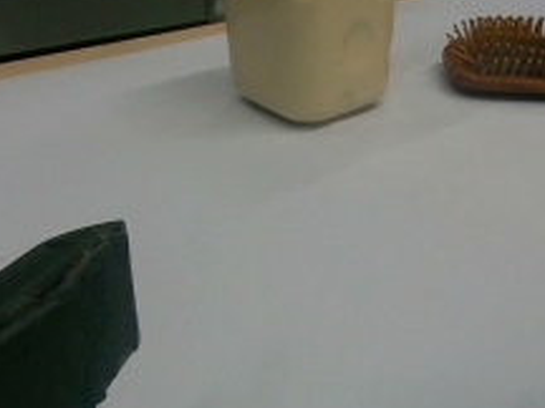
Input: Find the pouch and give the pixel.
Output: Not in view.
